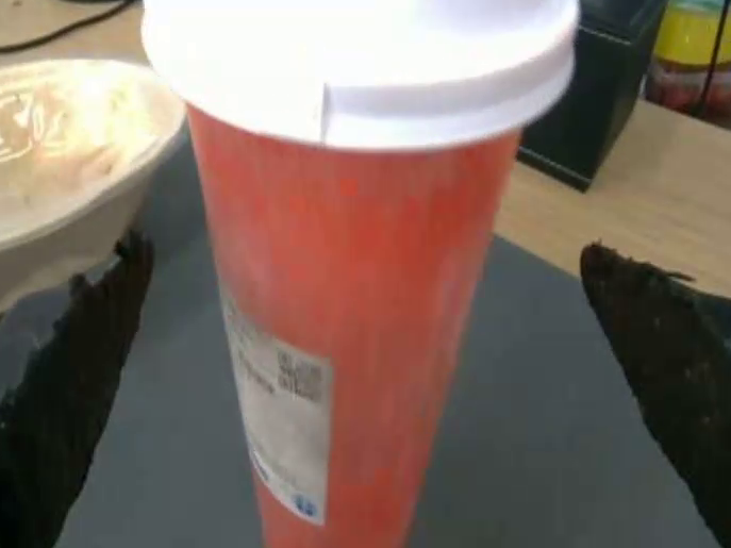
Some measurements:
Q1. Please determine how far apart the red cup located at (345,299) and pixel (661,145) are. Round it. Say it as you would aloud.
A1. Forty-four centimetres.

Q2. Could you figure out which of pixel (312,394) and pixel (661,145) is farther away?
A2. Pixel (661,145).

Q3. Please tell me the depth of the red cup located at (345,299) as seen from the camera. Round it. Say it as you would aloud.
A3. Ten centimetres.

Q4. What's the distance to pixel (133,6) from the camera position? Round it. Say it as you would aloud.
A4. Fifty-five centimetres.

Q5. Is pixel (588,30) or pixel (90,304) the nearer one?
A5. Pixel (90,304).

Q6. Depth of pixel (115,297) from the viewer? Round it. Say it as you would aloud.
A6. Ten centimetres.

